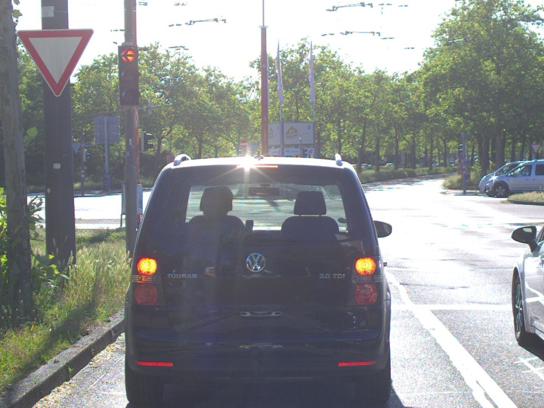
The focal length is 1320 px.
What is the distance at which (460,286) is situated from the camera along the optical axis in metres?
18.0

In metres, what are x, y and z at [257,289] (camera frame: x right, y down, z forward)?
(-0.09, 0.52, 8.08)

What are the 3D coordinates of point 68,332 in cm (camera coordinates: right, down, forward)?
(-173, 108, 1124)

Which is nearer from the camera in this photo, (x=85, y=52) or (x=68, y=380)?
(x=68, y=380)

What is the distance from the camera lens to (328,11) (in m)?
30.9

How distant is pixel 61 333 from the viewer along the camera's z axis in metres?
11.0

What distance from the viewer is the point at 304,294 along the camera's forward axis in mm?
8098

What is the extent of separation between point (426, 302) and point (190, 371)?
7.85m

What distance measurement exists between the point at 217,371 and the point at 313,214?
112 centimetres

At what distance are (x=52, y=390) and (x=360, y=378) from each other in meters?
2.14

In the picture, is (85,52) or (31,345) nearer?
(31,345)

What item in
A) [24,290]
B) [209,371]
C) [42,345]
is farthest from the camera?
[24,290]

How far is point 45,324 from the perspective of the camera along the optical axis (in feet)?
39.7

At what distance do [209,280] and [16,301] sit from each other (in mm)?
4366

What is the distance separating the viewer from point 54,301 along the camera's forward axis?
1216 centimetres

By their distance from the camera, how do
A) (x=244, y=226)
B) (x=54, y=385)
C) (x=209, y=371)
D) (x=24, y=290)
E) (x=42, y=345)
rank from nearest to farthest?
1. (x=209, y=371)
2. (x=54, y=385)
3. (x=244, y=226)
4. (x=42, y=345)
5. (x=24, y=290)

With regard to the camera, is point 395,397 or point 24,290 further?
point 24,290

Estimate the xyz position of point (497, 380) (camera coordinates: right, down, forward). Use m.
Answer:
(1.66, 1.29, 9.70)

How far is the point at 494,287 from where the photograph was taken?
698 inches

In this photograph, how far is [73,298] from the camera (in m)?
13.6

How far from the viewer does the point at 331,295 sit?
7.98 meters

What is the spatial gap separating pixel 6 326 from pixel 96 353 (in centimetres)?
105

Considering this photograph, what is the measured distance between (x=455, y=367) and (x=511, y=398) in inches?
58.6
